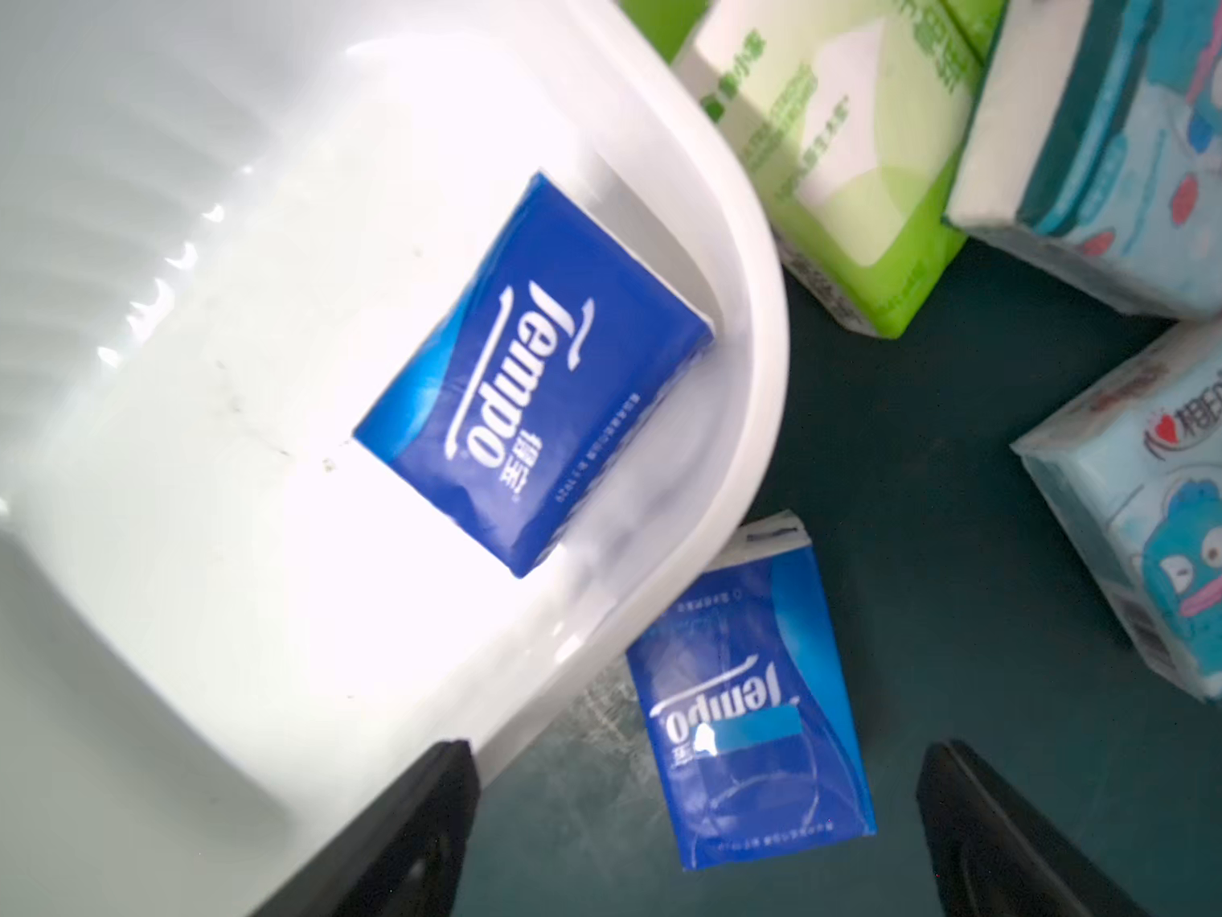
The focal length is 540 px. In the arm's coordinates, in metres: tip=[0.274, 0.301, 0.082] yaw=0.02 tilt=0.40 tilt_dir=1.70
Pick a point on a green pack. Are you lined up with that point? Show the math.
Green pack: pixel (833, 88)
Spot straight below the gripper: (709, 688)
Error right in the picture ~ 0.022 m
Error up in the picture ~ 0.119 m
Picture right, in the arm's axes = (cos(yaw), sin(yaw)) = (cos(0.02), sin(0.02)) = (1.000, 0.020)
Picture up, in the arm's axes = (-sin(yaw), cos(yaw)) = (-0.020, 1.000)
Move = error right * picture right + error up * picture up = 0.022 * (1.000, 0.020) + 0.119 * (-0.020, 1.000) = (0.020, 0.119) m
Target = tip + move = (0.274, 0.301) + (0.020, 0.119) = (0.294, 0.420) m
Length of the move = sqrt(0.020**2 + 0.119**2) = 0.121 m
Lined up (within 0.02 m)? 0.121 >= 0.02, so no
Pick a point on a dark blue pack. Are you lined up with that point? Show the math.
Dark blue pack: pixel (538, 373)
Spot straight below the gripper: (709, 688)
Error right in the picture ~ -0.035 m
Error up in the picture ~ 0.068 m
Picture right, in the arm's axes = (cos(yaw), sin(yaw)) = (cos(0.02), sin(0.02)) = (1.000, 0.020)
Picture up, in the arm's axes = (-sin(yaw), cos(yaw)) = (-0.020, 1.000)
Move = error right * picture right + error up * picture up = -0.035 * (1.000, 0.020) + 0.068 * (-0.020, 1.000) = (-0.036, 0.067) m
Target = tip + move = (0.274, 0.301) + (-0.036, 0.067) = (0.238, 0.368) m
Length of the move = sqrt((-0.036)**2 + 0.067**2) = 0.076 m
Lined up (within 0.02 m)? 0.076 >= 0.02, so no
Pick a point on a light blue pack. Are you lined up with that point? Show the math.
Light blue pack: pixel (1181, 467)
Spot straight below the gripper: (709, 688)
Error right in the picture ~ 0.106 m
Error up in the picture ~ 0.050 m
Picture right, in the arm's axes = (cos(yaw), sin(yaw)) = (cos(0.02), sin(0.02)) = (1.000, 0.020)
Picture up, in the arm's axes = (-sin(yaw), cos(yaw)) = (-0.020, 1.000)
Move = error right * picture right + error up * picture up = 0.106 * (1.000, 0.020) + 0.050 * (-0.020, 1.000) = (0.105, 0.052) m
Target = tip + move = (0.274, 0.301) + (0.105, 0.052) = (0.379, 0.353) m
Length of the move = sqrt(0.105**2 + 0.052**2) = 0.117 m
Lined up (within 0.02 m)? 0.117 >= 0.02, so no
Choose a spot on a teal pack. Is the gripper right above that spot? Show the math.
Teal pack: pixel (1192, 78)
Spot straight below the gripper: (709, 688)
Error right in the picture ~ 0.087 m
Error up in the picture ~ 0.118 m
Picture right, in the arm's axes = (cos(yaw), sin(yaw)) = (cos(0.02), sin(0.02)) = (1.000, 0.020)
Picture up, in the arm's axes = (-sin(yaw), cos(yaw)) = (-0.020, 1.000)
Move = error right * picture right + error up * picture up = 0.087 * (1.000, 0.020) + 0.118 * (-0.020, 1.000) = (0.085, 0.120) m
Target = tip + move = (0.274, 0.301) + (0.085, 0.120) = (0.359, 0.421) m
Length of the move = sqrt(0.085**2 + 0.120**2) = 0.147 m
Lined up (within 0.02 m)? 0.147 >= 0.02, so no
